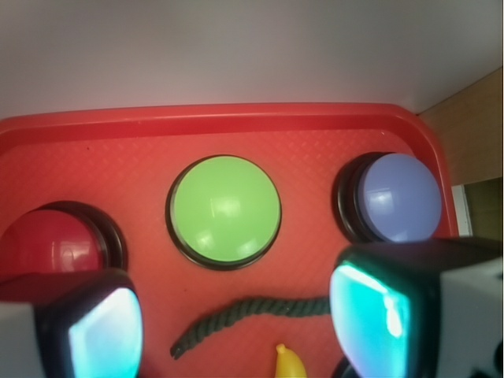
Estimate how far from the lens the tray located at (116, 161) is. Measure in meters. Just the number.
0.201
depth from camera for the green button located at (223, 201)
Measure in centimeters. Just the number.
17.2
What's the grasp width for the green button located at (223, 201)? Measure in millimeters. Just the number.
75
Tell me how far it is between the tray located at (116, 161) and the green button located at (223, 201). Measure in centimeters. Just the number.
9.6
